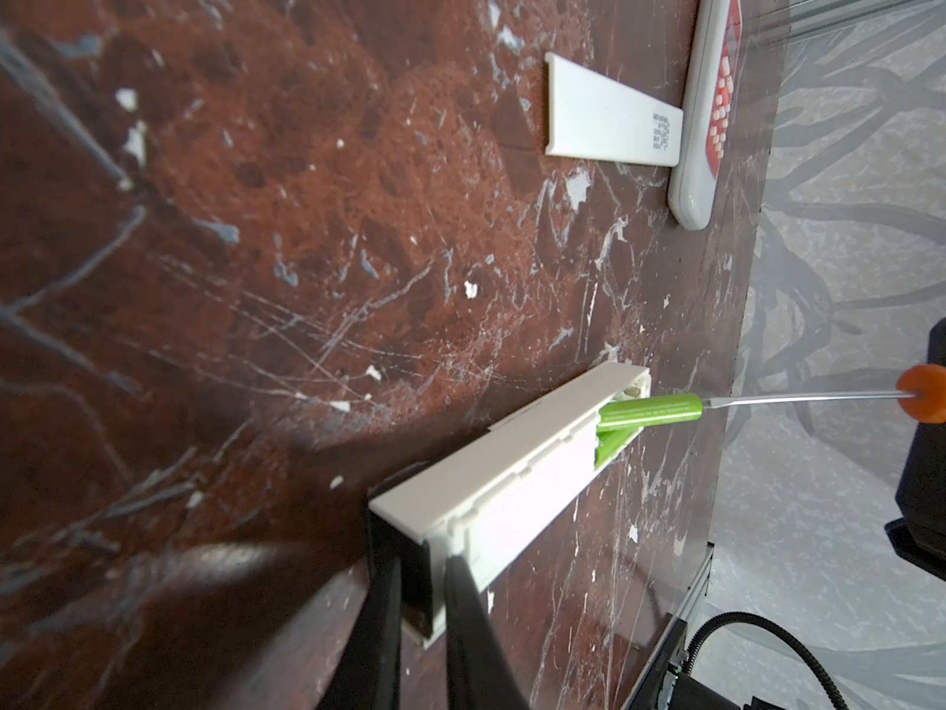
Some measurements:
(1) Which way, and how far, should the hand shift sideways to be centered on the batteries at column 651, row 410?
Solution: Right: 9.4 cm
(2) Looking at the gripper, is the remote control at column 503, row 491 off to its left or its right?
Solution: Right
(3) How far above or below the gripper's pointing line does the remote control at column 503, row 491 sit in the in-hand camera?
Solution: Up: 0.9 cm
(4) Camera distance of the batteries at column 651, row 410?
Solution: 16.1 cm
